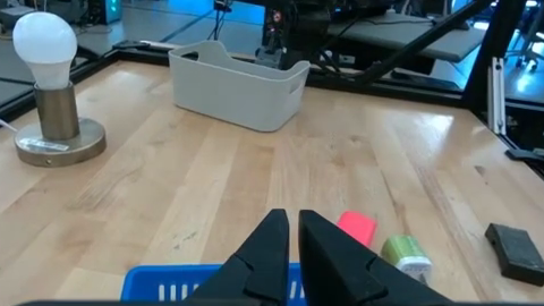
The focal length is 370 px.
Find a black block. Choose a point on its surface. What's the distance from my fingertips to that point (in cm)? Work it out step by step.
Where the fingertips would meet: at (292, 222), depth: about 11.0 cm
Black block: at (523, 266), depth: about 32.3 cm
Forward = object depth - fingertip depth = 32.3 - 11.0 = 21.3 cm
Right of the fingertips: about 22.6 cm
Down from the fingertips: about 7.8 cm
Distance = sqrt(forward^2 + right^2 + down^2) = sqrt(21.3^2 + 22.6^2 + 7.8^2) = 32.0 cm
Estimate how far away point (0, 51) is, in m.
3.335
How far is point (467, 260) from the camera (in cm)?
34.7
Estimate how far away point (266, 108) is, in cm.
51.6
